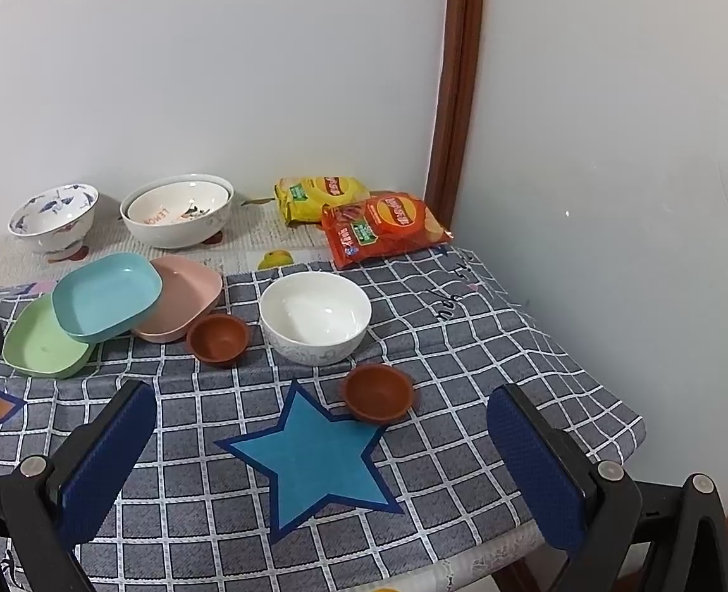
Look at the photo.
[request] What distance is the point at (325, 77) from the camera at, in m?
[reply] 0.635 metres
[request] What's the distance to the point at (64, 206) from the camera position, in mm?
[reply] 555 millimetres
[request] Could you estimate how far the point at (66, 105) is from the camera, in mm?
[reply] 476 millimetres
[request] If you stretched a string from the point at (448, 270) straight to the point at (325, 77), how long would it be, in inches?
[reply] 16.3 inches
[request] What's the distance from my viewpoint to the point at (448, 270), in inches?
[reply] 23.8 inches
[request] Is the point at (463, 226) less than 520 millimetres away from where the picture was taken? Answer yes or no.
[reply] no
